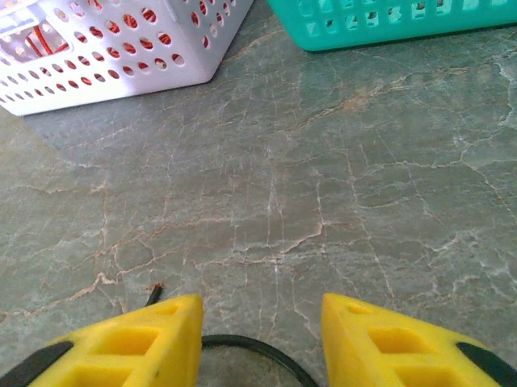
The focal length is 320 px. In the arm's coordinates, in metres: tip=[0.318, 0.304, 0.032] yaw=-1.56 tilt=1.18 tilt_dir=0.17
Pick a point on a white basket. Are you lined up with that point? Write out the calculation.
White basket: pixel (114, 48)
Spot straight below the gripper: (281, 325)
Error right in the picture ≈ -0.091 m
Error up in the picture ≈ 0.172 m
Picture right, in the arm's axes = (cos(yaw), sin(yaw)) = (cos(-1.56), sin(-1.56)) = (0.011, -1.000)
Picture up, in the arm's axes = (-sin(yaw), cos(yaw)) = (1.000, 0.011)
Move = error right × picture right + error up × picture up = -0.091 × (0.011, -1.000) + 0.172 × (1.000, 0.011) = (0.171, 0.093) m
Target = tip + move = (0.318, 0.304) + (0.171, 0.093) = (0.489, 0.397) m
Length of the move = √(0.171² + 0.093²) = 0.195 m
Lined up (within 0.02 m)? 0.195 ≥ 0.02, so no
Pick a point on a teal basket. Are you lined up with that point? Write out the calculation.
Teal basket: pixel (320, 24)
Spot straight below the gripper: (281, 325)
Error right in the picture ≈ 0.038 m
Error up in the picture ≈ 0.145 m
Picture right, in the arm's axes = (cos(yaw), sin(yaw)) = (cos(-1.56), sin(-1.56)) = (0.011, -1.000)
Picture up, in the arm's axes = (-sin(yaw), cos(yaw)) = (1.000, 0.011)
Move = error right × picture right + error up × picture up = 0.038 × (0.011, -1.000) + 0.145 × (1.000, 0.011) = (0.145, -0.036) m
Target = tip + move = (0.318, 0.304) + (0.145, -0.036) = (0.463, 0.268) m
Length of the move = √(0.145² + (-0.036)²) = 0.149 m
Lined up (within 0.02 m)? 0.149 ≥ 0.02, so no
